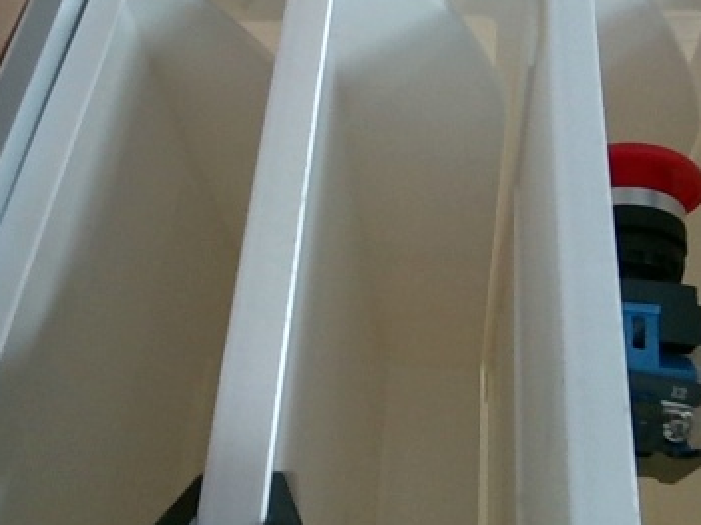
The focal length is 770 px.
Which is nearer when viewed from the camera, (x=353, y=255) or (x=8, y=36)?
(x=8, y=36)

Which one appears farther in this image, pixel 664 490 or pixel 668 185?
pixel 664 490

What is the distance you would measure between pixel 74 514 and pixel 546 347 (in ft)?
0.424

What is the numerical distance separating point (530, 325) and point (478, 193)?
10.7 centimetres

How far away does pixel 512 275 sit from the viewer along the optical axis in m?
0.206

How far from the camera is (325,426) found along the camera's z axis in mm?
205

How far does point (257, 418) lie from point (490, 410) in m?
0.201

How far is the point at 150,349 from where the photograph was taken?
0.831 feet

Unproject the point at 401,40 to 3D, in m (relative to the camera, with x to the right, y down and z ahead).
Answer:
(0.015, -0.067, 0.231)

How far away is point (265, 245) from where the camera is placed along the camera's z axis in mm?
169

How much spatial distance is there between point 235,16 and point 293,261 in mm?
114

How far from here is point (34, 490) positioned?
18.4cm

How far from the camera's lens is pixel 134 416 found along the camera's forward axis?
0.794 feet

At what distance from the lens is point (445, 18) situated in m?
0.228

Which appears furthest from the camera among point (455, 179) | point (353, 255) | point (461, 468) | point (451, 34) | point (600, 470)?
point (461, 468)

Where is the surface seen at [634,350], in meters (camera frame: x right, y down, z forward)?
(0.063, 0.020, 0.178)

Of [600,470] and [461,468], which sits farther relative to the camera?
[461,468]

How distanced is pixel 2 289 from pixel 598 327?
0.133m

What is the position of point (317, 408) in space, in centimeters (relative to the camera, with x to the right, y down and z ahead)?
(-0.9, 3.6, 19.5)

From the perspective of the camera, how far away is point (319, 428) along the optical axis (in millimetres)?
198

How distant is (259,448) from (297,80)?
93 millimetres

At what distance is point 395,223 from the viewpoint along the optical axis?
0.941 feet

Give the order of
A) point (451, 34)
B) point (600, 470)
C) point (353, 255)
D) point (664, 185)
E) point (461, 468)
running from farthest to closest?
point (461, 468) → point (353, 255) → point (451, 34) → point (664, 185) → point (600, 470)
